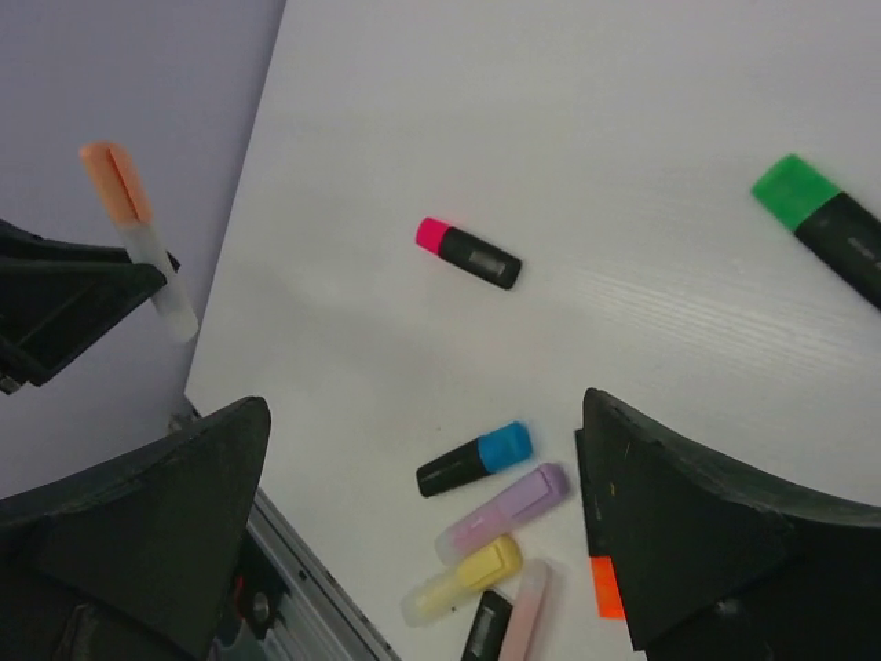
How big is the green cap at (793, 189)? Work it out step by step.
Physical span ≈ 3.0 cm
Edges: (771, 167), (814, 210)
Span in pixels = sqrt((814 - 771)^2 + (210 - 167)^2) = 61 px
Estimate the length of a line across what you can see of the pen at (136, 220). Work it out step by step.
Physical span ≈ 11.6 cm
Edges: (98, 143), (194, 335)
Span in pixels = sqrt((194 - 98)^2 + (335 - 143)^2) = 215 px
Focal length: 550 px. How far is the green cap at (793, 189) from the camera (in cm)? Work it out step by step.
Depth = focal length * physical span / span in pixels = 550 * 3.0 / 61 = 27.0 cm
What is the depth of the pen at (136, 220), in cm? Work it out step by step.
Depth = focal length * physical span / span in pixels = 550 * 11.6 / 215 = 29.7 cm
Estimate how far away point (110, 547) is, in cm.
7.8
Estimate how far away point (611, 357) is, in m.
0.33
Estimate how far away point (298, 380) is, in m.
0.59
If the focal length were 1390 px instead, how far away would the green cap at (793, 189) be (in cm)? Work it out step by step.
Depth = focal length * physical span / span in pixels = 1390 * 3.0 / 61 = 68.4 cm
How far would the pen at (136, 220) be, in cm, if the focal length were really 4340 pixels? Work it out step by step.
Depth = focal length * physical span / span in pixels = 4340 * 11.6 / 215 = 234.2 cm
